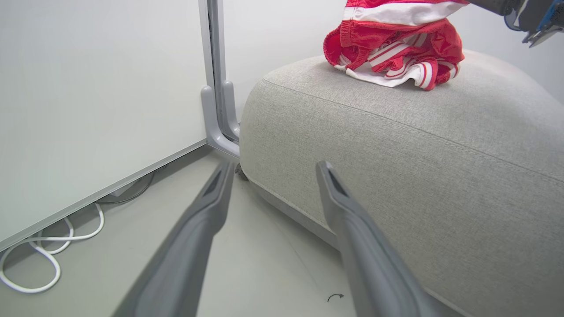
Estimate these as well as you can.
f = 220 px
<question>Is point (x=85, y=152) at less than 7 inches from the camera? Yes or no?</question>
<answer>no</answer>
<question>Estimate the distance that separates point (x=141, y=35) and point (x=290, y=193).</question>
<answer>around 17.1 inches</answer>
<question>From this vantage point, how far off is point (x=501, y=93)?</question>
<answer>around 12.2 inches</answer>
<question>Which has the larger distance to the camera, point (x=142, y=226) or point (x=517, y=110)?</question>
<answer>point (x=142, y=226)</answer>
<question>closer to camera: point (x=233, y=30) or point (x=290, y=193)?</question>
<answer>point (x=290, y=193)</answer>
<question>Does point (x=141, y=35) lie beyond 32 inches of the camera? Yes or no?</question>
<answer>no</answer>
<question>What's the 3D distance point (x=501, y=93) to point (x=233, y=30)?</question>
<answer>around 23.8 inches</answer>
